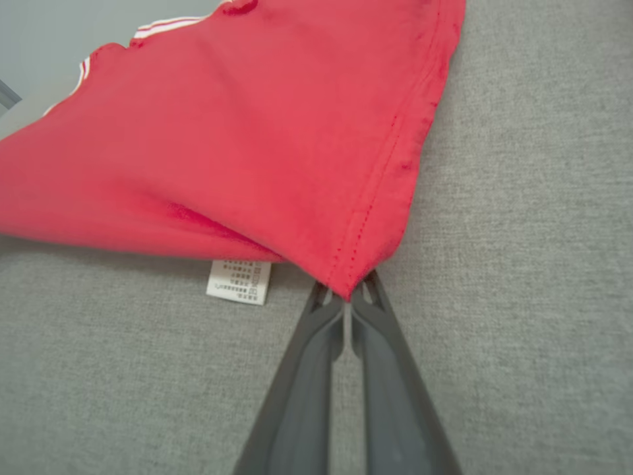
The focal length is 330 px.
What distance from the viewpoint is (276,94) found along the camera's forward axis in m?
0.195

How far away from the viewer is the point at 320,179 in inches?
5.72

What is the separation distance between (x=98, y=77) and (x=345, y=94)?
0.963 ft

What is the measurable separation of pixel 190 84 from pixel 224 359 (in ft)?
0.670

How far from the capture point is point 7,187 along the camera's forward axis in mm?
223

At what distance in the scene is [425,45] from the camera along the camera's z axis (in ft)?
0.589

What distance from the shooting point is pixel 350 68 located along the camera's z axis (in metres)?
0.187

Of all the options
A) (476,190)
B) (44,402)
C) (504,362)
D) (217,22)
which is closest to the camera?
(504,362)

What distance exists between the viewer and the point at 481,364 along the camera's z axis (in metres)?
0.104

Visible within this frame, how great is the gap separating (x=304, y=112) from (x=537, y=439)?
0.169 metres

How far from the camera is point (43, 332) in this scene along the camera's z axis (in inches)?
7.37

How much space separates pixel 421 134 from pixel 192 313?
0.436ft

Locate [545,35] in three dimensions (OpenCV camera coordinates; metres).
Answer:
(0.124, -0.109, 0.164)

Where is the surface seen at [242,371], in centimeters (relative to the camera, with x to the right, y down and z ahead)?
(-2.9, 5.4, 13.3)

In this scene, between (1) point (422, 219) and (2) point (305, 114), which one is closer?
(1) point (422, 219)

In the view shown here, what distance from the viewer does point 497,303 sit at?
10.9 centimetres

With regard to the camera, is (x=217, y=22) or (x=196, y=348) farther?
(x=217, y=22)

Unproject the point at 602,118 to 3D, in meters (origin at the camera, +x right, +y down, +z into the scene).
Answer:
(0.121, -0.050, 0.128)

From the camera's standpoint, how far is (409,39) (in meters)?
0.187

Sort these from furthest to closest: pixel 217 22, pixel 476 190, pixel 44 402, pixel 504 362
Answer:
pixel 217 22 > pixel 44 402 > pixel 476 190 > pixel 504 362

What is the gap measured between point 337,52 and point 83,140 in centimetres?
18.6

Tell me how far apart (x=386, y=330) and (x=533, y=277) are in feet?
0.233

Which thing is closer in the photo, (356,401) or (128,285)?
(356,401)
